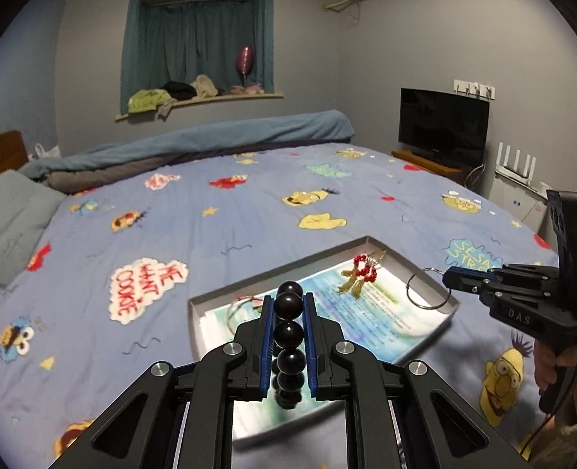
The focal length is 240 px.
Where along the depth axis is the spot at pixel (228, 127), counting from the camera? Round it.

42 inches

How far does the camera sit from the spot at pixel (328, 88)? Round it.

88 inches

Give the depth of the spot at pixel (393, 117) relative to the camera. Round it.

68 inches

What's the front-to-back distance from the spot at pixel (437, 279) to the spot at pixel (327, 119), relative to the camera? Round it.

34 inches

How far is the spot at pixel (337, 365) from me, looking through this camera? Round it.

3 inches

